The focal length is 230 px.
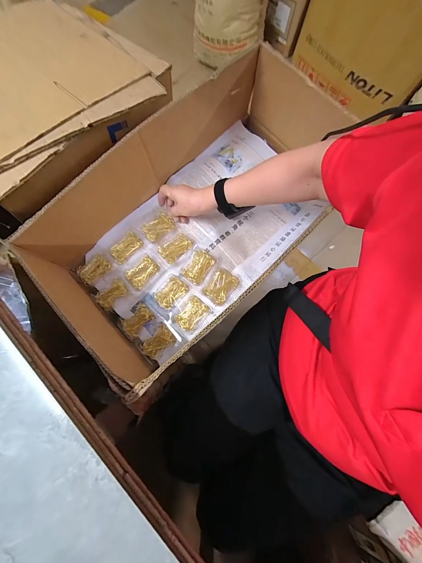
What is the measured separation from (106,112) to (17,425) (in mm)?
504

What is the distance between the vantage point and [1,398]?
0.851 feet

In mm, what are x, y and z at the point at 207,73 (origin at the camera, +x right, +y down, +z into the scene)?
(-22, -1292, 1410)

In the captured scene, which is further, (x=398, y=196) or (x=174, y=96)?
(x=174, y=96)

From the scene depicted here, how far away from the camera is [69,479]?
24.5 centimetres

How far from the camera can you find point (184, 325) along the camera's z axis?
1.607 ft

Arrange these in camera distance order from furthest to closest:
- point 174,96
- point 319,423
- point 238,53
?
point 174,96 → point 238,53 → point 319,423

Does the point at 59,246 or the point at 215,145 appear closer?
the point at 59,246

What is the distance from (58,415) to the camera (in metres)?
0.258

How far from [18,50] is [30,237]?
40.6 centimetres

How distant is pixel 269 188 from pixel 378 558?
89.4 centimetres

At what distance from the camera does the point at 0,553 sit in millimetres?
235

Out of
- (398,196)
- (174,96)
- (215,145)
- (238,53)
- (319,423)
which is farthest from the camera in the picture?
(174,96)

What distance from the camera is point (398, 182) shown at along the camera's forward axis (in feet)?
0.630

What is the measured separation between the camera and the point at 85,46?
1.584ft

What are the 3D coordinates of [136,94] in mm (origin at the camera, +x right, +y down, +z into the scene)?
(-145, -365, 444)

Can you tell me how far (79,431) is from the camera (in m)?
0.255

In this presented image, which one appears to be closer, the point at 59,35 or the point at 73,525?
the point at 73,525

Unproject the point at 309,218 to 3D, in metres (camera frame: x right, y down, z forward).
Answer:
(0.223, -0.142, 0.510)

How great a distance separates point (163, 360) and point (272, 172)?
423mm

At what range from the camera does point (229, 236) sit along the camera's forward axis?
1.742ft

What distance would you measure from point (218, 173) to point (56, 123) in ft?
1.082

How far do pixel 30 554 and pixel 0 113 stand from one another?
628 mm
